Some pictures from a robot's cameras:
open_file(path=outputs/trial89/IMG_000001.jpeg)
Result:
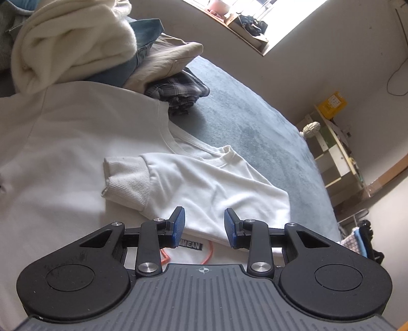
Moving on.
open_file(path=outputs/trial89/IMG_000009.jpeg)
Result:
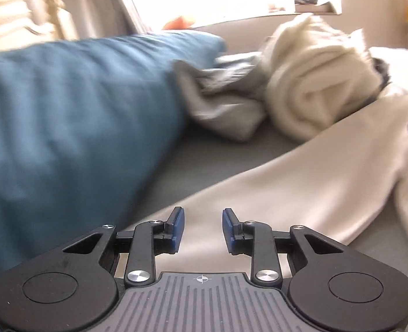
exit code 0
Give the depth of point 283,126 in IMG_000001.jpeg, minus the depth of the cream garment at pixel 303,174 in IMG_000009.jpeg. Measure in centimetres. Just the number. 61.5
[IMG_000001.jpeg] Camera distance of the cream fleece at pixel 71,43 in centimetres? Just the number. 18.7
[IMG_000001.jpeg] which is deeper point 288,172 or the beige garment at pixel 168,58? point 288,172
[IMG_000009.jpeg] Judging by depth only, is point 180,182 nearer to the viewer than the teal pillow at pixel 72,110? no
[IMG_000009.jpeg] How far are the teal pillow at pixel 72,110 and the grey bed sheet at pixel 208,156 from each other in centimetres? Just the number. 20.4
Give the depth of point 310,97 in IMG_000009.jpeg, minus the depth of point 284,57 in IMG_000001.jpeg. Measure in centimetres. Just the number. -99.3
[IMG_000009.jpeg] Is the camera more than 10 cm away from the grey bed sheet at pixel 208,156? yes
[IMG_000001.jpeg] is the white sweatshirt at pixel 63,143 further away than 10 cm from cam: yes
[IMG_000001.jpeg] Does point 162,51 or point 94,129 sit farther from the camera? point 162,51
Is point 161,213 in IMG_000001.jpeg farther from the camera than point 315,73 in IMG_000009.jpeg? no
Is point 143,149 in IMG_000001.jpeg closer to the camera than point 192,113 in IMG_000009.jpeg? yes
